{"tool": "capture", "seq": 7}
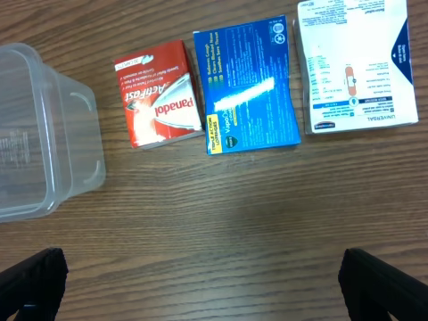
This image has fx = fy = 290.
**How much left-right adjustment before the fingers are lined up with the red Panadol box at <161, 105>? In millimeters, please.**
left by 37

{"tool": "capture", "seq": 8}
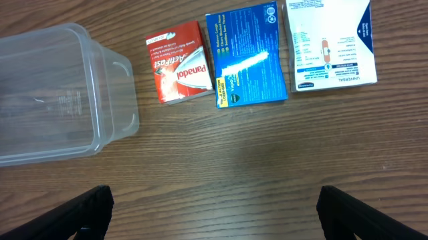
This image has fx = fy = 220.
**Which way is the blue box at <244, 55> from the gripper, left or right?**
right

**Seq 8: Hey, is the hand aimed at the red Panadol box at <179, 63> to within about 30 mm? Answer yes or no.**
no

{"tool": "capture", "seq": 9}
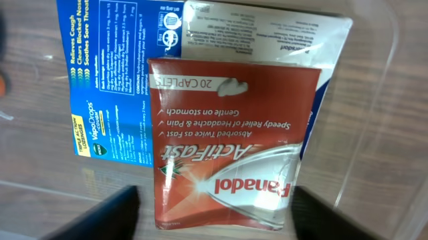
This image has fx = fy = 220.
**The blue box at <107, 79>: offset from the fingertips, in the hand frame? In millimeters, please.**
left by 67, up by 37, forward by 63

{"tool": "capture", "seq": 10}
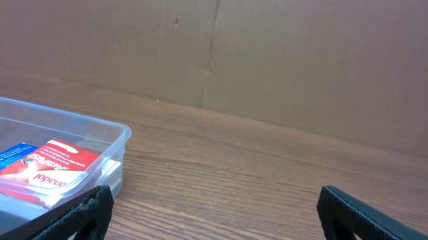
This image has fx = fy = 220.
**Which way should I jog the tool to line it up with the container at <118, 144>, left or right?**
left

